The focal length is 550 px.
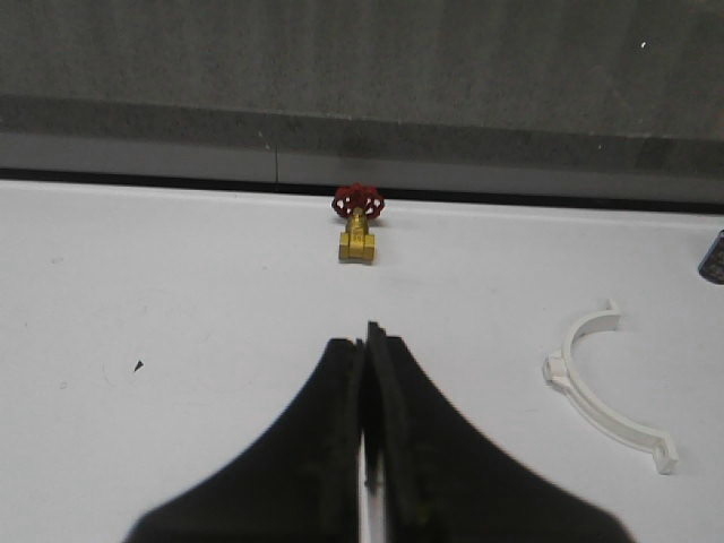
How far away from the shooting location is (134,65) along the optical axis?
0.548m

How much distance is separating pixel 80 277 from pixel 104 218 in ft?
0.274

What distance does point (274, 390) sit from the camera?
414 millimetres

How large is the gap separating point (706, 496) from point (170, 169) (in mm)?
543

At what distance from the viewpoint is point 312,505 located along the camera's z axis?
6.1cm

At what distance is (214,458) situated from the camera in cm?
37.1

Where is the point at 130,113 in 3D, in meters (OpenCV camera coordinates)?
(-0.224, -0.128, 0.538)

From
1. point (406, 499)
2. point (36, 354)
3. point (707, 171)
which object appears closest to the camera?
point (406, 499)

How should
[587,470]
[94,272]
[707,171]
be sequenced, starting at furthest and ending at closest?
[707,171] → [94,272] → [587,470]

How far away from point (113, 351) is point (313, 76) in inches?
12.23

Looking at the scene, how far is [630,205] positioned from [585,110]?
0.126 meters

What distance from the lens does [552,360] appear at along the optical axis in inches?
17.12

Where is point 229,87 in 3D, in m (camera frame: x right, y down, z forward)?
(-0.132, -0.156, 0.547)

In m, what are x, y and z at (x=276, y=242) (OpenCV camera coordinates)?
(-0.084, -0.004, 0.541)

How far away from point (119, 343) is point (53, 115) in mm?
250

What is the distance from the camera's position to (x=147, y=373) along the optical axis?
1.370ft

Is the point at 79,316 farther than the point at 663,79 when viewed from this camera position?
No

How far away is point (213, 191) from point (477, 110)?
291 mm

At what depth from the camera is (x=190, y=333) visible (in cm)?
45.0

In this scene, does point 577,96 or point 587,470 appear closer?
point 587,470

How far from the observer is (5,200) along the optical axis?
559 millimetres

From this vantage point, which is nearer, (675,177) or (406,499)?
(406,499)

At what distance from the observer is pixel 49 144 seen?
0.563m
